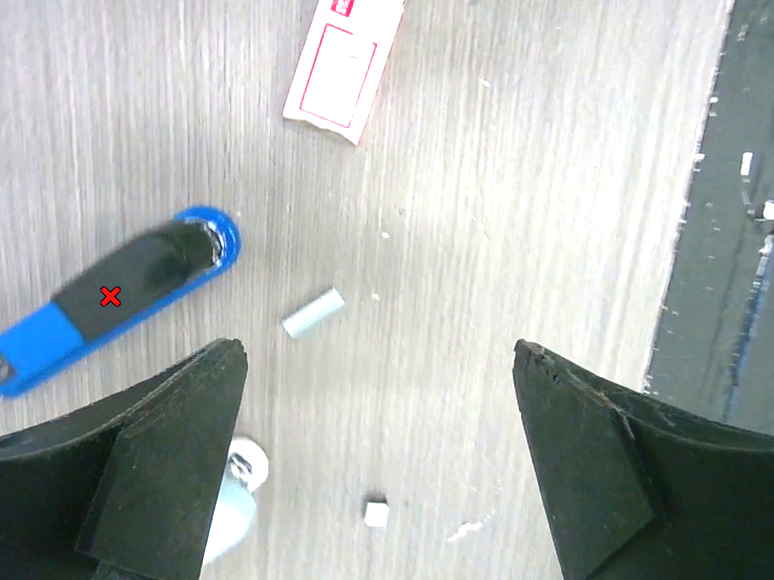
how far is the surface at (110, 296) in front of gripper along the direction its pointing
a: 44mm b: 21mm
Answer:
a
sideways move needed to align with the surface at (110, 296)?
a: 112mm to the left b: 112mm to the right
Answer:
a
